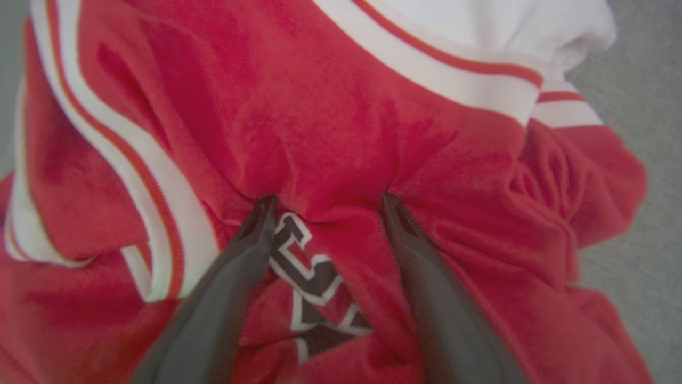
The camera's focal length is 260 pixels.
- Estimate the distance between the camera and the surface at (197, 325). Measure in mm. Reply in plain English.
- Roughly 57mm.
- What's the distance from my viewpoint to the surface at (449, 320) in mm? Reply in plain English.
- It's roughly 58mm from the lens.
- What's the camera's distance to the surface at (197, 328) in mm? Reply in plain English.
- It's about 56mm away.
